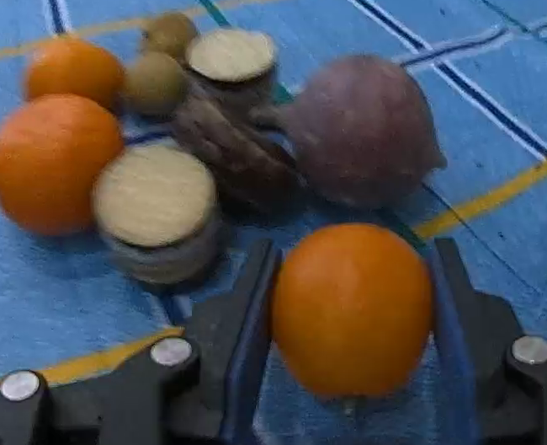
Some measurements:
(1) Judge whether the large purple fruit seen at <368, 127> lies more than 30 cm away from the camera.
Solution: No.
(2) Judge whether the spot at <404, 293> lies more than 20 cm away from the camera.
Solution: No.
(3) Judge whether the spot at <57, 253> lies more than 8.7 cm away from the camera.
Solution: Yes.
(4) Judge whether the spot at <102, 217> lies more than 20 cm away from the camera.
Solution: No.
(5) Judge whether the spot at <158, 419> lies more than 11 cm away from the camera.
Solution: No.
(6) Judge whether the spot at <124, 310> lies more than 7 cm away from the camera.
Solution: Yes.
